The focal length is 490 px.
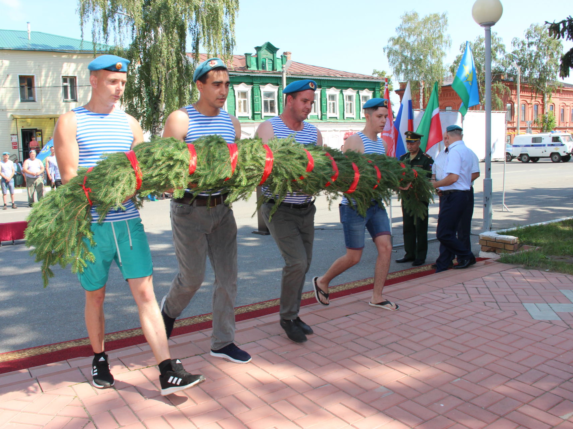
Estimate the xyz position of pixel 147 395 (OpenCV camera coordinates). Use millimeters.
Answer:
(-856, 1117, 2980)

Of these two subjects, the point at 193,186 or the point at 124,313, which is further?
the point at 124,313

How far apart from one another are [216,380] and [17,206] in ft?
50.2

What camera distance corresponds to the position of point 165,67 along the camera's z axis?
2108cm

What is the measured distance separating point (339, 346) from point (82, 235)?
2036mm

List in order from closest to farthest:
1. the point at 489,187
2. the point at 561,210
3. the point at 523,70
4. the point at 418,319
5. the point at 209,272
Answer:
1. the point at 418,319
2. the point at 209,272
3. the point at 489,187
4. the point at 561,210
5. the point at 523,70

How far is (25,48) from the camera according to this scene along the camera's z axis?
29.7 metres

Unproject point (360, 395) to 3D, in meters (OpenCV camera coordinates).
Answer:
(0.45, 1.11, 2.99)

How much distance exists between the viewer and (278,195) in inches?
131

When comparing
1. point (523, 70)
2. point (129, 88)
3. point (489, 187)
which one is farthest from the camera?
point (523, 70)

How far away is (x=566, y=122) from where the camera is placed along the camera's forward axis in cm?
6373

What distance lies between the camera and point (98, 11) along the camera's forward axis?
68.6ft

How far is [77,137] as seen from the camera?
2.82 meters

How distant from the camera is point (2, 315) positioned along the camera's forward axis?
4.81m

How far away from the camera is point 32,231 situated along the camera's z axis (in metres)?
2.63

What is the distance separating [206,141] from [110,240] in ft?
2.73

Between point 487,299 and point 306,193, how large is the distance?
2427 mm

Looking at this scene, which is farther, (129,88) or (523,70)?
(523,70)

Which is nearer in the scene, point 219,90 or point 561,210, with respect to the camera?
point 219,90

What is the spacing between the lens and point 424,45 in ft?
141

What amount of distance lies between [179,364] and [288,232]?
127cm

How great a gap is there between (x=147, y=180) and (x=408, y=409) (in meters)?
2.00

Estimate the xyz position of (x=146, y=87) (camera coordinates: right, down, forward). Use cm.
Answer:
(-641, -583, 2215)
